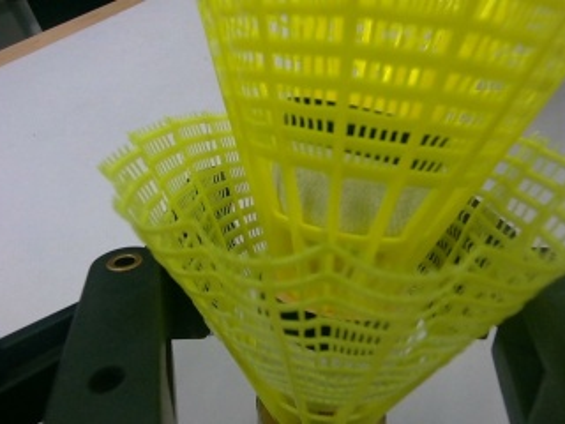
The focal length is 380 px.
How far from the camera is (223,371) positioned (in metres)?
0.14

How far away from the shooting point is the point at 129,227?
0.638 feet

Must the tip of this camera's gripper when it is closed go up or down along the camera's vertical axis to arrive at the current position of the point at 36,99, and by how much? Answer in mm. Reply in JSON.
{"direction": "up", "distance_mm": 82}

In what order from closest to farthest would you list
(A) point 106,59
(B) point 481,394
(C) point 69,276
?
(B) point 481,394
(C) point 69,276
(A) point 106,59

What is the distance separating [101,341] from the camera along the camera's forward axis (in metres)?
0.06

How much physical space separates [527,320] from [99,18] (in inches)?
21.19

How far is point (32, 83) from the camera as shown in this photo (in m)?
0.32

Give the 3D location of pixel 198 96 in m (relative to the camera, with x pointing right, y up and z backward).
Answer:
(-0.062, 0.085, -0.283)

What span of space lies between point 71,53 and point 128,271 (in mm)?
358

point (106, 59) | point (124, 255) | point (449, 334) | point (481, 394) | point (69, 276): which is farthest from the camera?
point (106, 59)

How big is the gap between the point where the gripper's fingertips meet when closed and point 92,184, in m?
0.16

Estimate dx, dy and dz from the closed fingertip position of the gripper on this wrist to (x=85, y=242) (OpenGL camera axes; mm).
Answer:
(-103, -20, -81)

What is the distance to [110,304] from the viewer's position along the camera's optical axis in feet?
0.23

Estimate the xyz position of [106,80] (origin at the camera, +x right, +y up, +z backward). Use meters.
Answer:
(-0.142, 0.107, -0.312)

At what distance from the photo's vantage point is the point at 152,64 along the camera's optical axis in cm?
32.7

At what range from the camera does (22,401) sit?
0.220ft

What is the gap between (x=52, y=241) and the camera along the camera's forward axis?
0.19m

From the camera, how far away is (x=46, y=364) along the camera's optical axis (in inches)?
2.74

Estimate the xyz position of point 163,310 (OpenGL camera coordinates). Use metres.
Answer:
(-0.022, -0.018, -0.070)

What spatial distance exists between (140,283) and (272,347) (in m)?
0.03

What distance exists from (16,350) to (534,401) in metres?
0.10

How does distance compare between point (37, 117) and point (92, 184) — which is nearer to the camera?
point (92, 184)

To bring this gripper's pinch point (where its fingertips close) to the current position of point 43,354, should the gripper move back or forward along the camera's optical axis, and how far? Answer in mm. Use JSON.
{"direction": "back", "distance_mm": 35}

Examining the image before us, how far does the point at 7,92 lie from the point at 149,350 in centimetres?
34.0

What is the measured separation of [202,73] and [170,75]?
0.03 m

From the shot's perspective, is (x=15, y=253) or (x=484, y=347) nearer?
(x=484, y=347)

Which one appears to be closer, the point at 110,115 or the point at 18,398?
the point at 18,398
